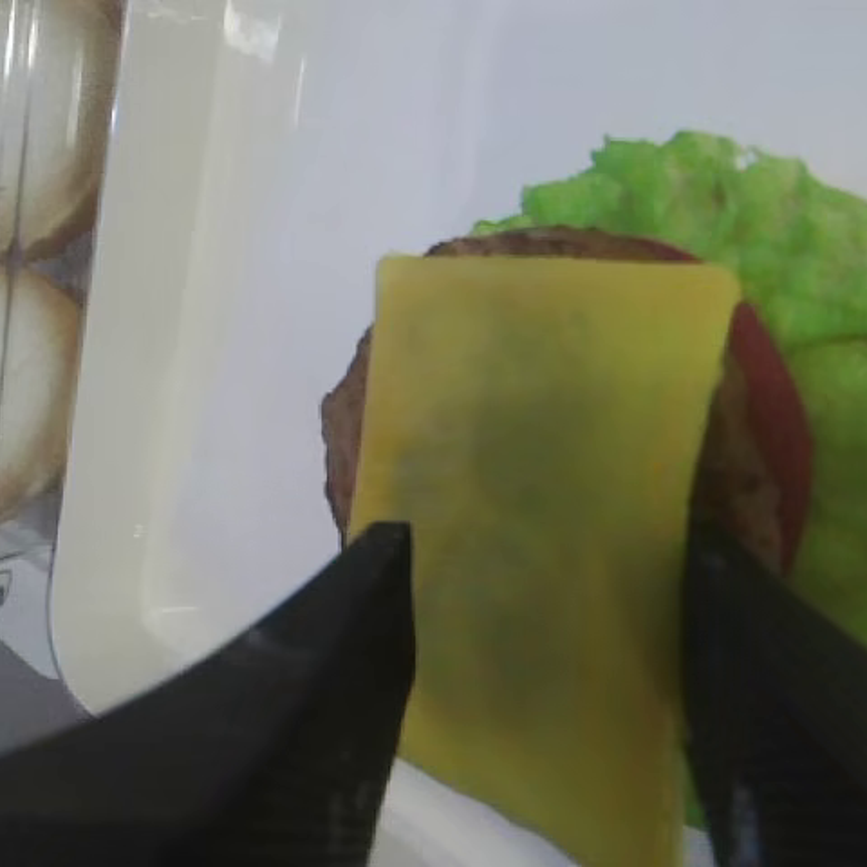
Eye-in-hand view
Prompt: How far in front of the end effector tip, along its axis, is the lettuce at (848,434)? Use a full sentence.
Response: The approach-axis offset between the TCP and the lettuce at (848,434) is 2.0 cm.

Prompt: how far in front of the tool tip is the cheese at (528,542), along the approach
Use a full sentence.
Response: Moving straight along its axis, the tool tip reaches the level of the cheese at (528,542) after 0.8 cm.

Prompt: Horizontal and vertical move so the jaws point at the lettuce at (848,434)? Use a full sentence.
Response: To point right at the lettuce at (848,434), I need to shift 4.7 cm right and 1.4 cm up.

